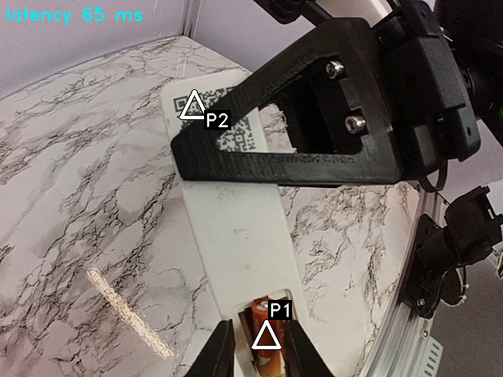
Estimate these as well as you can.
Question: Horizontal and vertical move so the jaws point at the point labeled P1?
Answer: Shift it 0.3 cm right and 0.1 cm down.

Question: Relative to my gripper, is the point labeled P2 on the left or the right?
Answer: Left, I think.

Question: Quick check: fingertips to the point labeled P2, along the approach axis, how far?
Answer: 3.1 cm.

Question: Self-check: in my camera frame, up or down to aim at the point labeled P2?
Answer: Looks like up.

